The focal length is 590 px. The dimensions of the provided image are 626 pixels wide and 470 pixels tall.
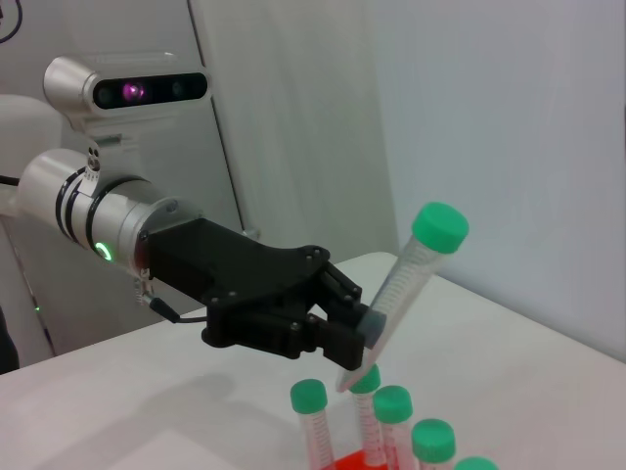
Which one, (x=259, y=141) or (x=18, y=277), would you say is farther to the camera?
(x=18, y=277)

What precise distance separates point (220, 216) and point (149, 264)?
5.110 feet

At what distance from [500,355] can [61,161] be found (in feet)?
1.381

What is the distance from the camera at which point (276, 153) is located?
1520 millimetres

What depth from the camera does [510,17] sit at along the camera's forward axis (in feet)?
1.750

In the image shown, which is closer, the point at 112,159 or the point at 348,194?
the point at 112,159

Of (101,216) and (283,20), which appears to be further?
(283,20)

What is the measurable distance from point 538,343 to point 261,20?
40.52 inches

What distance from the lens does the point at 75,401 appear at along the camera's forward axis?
0.619m

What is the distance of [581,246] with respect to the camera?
1.777 feet

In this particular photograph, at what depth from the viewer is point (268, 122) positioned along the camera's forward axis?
1.498 m

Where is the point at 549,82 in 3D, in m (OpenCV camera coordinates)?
(0.199, -0.134, 0.518)

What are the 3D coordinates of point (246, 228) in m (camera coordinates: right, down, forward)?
(-0.238, -0.028, 1.933)

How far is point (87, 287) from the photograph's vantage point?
6.361 feet

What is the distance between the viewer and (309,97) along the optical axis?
1266mm

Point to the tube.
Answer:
(402,286)

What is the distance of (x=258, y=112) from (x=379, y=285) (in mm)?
889

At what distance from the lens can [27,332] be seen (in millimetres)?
1969
